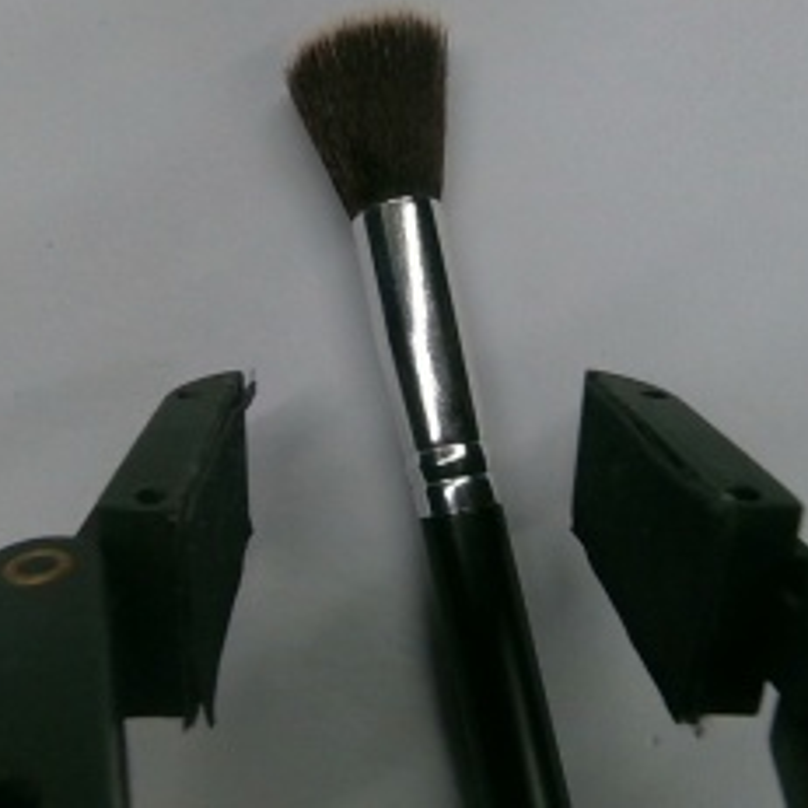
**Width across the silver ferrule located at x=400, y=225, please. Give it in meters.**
About 0.011 m

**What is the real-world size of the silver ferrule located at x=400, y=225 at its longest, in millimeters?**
About 47 mm

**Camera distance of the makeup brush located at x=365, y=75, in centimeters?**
About 10.9 cm

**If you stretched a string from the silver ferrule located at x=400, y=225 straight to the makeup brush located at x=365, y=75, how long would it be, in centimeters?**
About 2.2 cm

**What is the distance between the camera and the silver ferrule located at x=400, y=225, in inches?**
About 4.5 in

